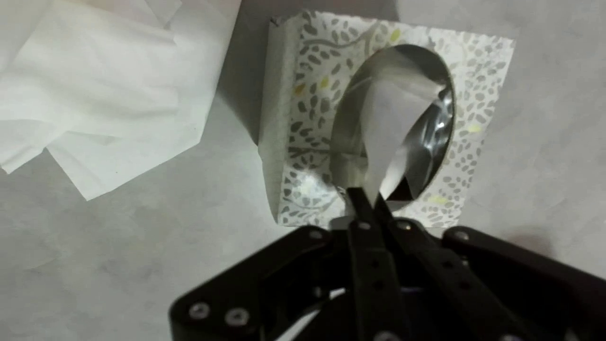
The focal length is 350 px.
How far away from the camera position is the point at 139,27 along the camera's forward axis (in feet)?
0.723

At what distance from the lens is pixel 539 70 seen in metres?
0.322

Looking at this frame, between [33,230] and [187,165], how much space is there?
0.490ft

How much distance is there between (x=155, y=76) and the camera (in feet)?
0.773

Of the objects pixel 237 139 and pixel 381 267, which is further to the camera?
pixel 237 139

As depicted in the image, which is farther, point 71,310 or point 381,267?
point 71,310

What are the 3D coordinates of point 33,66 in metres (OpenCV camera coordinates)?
(-0.165, -0.065, 0.213)

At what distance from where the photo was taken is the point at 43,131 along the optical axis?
9.92 inches

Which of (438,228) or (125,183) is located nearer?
(438,228)

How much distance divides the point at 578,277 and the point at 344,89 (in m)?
0.118

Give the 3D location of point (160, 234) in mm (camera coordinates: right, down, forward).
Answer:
(-136, 59, 330)

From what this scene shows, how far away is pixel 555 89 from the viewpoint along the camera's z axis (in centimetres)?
33.3

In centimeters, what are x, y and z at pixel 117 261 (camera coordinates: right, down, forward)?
(-17.8, 8.6, 33.3)

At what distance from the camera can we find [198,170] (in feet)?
1.018

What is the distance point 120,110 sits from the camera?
0.800ft

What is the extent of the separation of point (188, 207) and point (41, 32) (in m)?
0.173

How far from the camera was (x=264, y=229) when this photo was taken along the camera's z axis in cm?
34.5

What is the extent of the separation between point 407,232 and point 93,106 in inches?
8.88

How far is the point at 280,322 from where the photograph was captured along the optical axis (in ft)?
0.348

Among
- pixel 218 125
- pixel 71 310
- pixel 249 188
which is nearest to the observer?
pixel 218 125

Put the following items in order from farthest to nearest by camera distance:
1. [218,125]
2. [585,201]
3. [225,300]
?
[585,201] > [218,125] > [225,300]

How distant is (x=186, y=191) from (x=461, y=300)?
27.5 centimetres

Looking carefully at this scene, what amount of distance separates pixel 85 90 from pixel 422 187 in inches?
8.78
